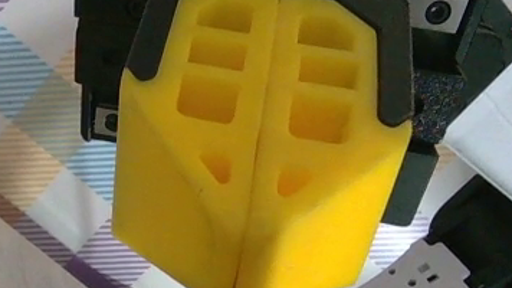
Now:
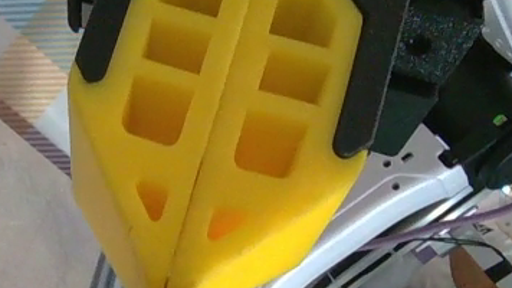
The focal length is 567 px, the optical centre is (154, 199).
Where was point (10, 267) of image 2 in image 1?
out of view
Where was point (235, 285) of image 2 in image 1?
moved
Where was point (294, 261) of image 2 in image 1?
moved
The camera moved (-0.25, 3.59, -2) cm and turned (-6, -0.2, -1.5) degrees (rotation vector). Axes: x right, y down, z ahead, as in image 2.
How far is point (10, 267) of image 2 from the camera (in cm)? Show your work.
Same point in image 1: out of view, so can't triangulate
Depth ≈ 52.7 cm
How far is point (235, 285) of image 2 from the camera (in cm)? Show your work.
Same point in image 1: it moved, so can't triangulate
Depth ≈ 9.3 cm
